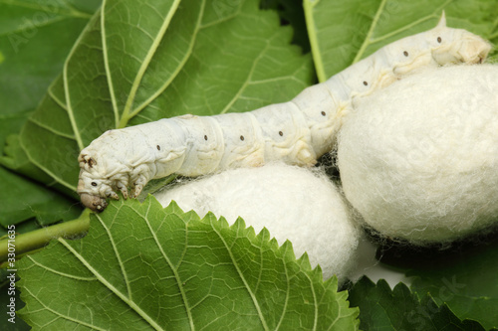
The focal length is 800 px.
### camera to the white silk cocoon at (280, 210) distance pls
12.3 centimeters

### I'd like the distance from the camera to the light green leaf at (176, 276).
11.8 centimeters

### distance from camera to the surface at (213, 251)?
11.8 centimeters

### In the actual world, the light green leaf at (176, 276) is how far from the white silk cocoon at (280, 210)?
1.9 centimeters

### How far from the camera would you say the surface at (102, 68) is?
14.8 centimeters

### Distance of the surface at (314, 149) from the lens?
14.3 centimeters

